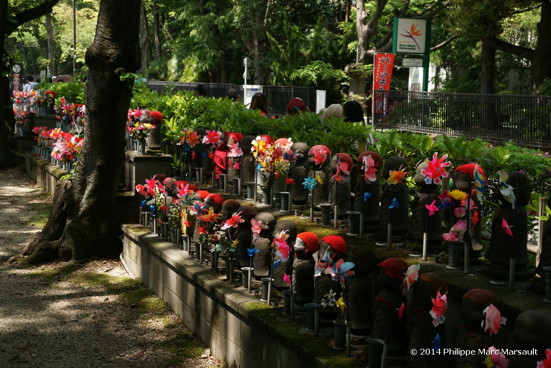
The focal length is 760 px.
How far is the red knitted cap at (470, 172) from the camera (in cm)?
407.0
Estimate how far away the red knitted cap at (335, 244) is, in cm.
433.3
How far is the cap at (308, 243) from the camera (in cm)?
434.0
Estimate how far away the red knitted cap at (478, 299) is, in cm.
319.1
